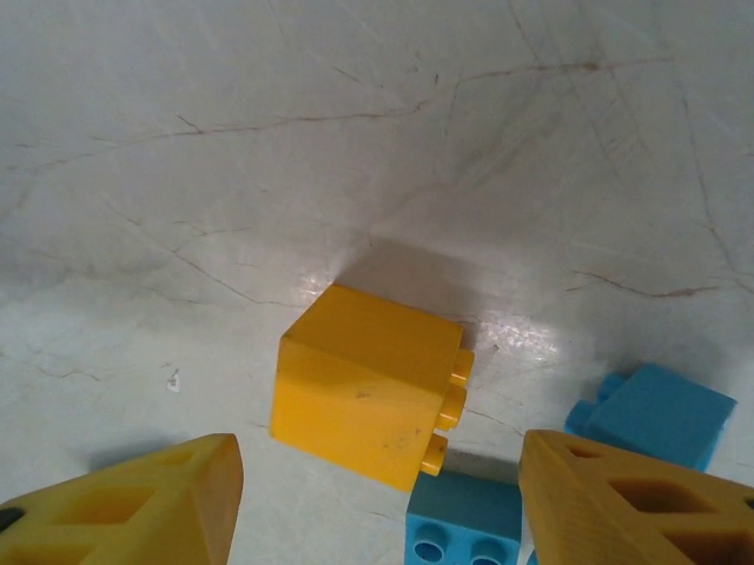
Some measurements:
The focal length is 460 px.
gripper needs to line up with the blue brick at (465,523) — move left or right?
right
If the gripper were moved 7.4 millimetres forward, would its fingertips pass beyond the blue brick at (465,523)? Reply YES or NO.
NO
To head to the yellow brick at (366,381), should the blue brick at (465,523) move down or up in the image?
up
